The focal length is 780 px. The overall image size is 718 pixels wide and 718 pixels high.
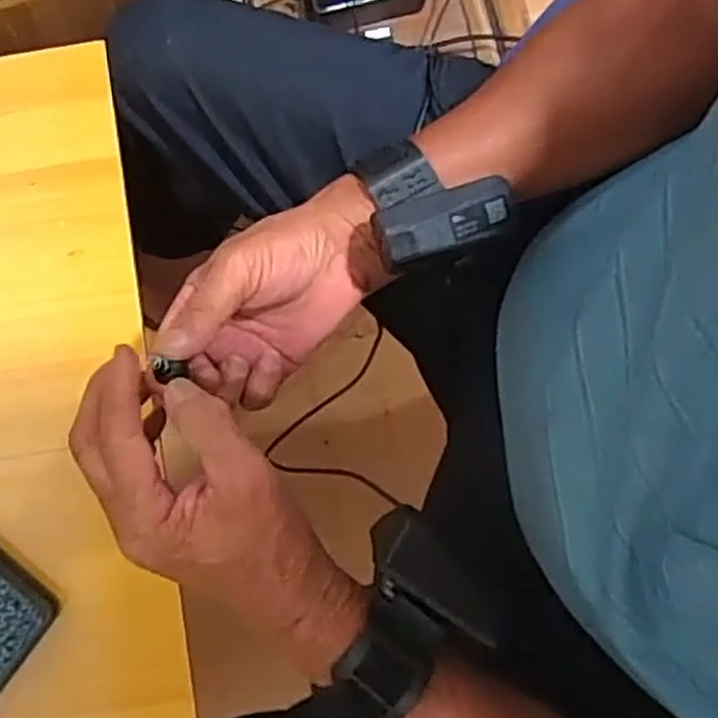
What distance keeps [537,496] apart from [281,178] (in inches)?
10.78

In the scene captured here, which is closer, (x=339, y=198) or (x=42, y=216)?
(x=339, y=198)

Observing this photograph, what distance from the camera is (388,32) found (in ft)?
2.691

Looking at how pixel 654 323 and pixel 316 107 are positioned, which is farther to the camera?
pixel 316 107

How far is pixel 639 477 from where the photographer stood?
324 mm

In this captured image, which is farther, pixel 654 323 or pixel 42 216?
pixel 42 216

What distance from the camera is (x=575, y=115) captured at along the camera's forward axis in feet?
1.357

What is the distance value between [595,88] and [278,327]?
0.203 m

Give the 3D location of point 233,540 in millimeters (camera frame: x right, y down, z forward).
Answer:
(-58, 79, 357)

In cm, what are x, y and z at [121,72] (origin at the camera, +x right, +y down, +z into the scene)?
(-18.1, -22.0, 55.5)

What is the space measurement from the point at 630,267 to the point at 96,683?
16.10 inches

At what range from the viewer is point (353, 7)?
0.828 meters

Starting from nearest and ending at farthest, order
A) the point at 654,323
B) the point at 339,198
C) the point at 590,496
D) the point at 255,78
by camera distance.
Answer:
the point at 654,323, the point at 590,496, the point at 339,198, the point at 255,78

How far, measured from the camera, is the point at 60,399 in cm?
51.8

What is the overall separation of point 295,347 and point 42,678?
28.0cm

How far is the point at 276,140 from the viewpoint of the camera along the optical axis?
1.762 feet

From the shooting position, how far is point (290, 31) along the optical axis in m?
0.540

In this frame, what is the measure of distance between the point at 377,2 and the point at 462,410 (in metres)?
0.486

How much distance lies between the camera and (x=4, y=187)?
0.527 meters

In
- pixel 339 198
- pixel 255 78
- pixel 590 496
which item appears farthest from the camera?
pixel 255 78

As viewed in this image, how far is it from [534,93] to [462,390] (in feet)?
0.819

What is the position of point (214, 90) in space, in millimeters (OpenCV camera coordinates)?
(-102, -191, 525)

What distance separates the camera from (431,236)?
38.7 cm
